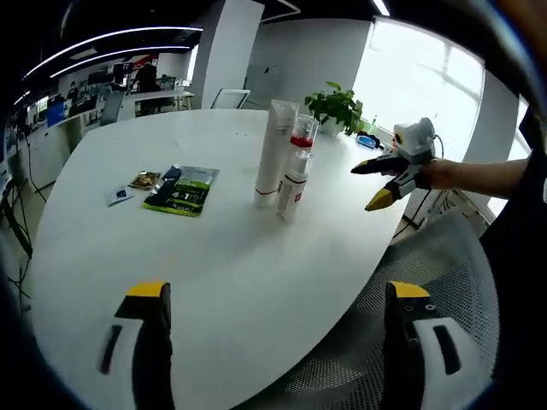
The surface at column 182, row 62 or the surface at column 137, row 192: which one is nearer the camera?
the surface at column 137, row 192

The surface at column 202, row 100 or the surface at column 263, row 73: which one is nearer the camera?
the surface at column 202, row 100

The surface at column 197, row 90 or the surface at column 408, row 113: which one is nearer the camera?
the surface at column 408, row 113

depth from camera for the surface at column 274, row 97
2.92 m

